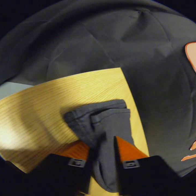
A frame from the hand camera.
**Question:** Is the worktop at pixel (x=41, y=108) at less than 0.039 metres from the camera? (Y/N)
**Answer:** N

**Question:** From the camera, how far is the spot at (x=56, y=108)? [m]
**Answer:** 0.109

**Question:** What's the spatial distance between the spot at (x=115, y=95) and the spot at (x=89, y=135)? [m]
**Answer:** 0.182

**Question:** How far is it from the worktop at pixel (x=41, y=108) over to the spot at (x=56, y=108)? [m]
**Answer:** 0.023

